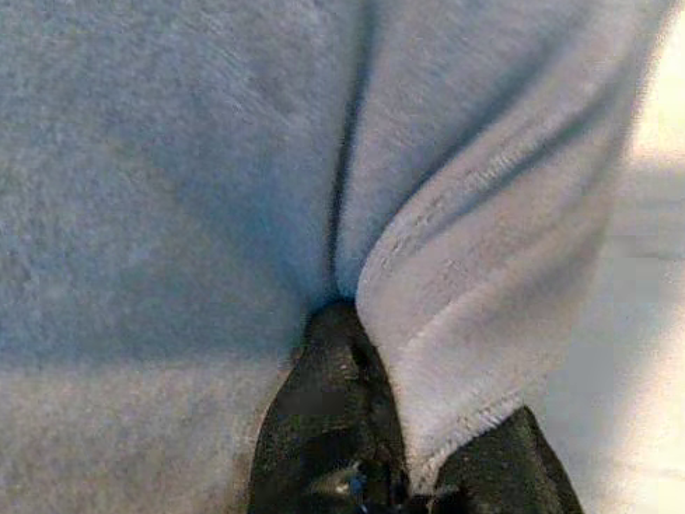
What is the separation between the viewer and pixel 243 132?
0.257 feet

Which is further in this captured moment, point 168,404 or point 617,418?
point 617,418

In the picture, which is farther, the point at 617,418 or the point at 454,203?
the point at 617,418

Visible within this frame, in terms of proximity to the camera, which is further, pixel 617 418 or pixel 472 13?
pixel 617 418

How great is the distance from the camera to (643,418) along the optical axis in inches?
8.06

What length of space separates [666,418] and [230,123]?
0.646 feet

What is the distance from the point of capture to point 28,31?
0.065 meters

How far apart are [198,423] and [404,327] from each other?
3.1cm

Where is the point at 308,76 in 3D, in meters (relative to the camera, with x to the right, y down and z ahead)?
(-0.005, -0.025, 0.079)

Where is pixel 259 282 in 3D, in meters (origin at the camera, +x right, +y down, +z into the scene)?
(-0.012, 0.004, 0.084)

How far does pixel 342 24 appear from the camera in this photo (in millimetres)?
78

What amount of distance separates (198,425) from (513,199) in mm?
52

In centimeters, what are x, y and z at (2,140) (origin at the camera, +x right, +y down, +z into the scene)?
(-3.8, -1.3, 6.5)

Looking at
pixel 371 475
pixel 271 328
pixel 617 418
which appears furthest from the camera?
pixel 617 418

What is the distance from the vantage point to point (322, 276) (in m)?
0.088

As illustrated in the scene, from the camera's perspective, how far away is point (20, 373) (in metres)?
0.067

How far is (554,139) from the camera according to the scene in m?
0.080

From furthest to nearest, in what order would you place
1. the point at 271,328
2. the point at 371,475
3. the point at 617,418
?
the point at 617,418, the point at 271,328, the point at 371,475

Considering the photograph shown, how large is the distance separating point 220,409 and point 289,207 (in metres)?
0.030

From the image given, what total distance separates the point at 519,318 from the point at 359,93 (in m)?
0.038

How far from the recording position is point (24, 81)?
0.065 meters

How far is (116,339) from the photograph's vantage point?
73mm

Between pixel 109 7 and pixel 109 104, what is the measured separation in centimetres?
1.1
